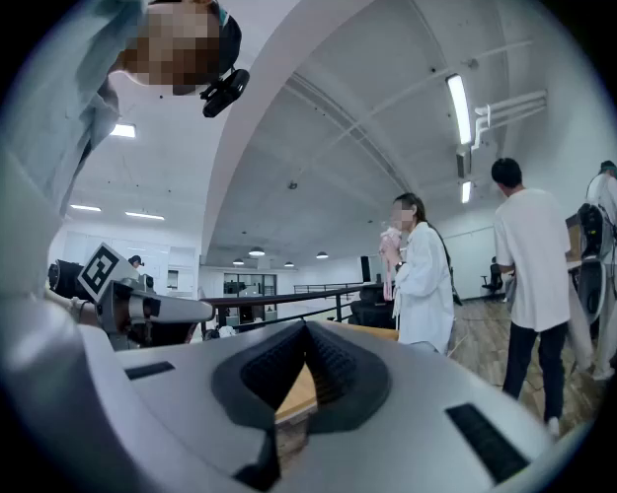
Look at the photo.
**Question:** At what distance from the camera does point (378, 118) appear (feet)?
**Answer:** roughly 6.0 feet

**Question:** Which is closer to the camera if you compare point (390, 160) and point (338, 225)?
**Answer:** point (390, 160)

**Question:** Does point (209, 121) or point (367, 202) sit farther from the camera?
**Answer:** point (367, 202)

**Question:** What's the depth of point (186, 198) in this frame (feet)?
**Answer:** roughly 11.9 feet

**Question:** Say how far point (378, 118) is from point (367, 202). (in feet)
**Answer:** roughly 9.8 feet

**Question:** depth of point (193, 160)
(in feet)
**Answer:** roughly 7.9 feet

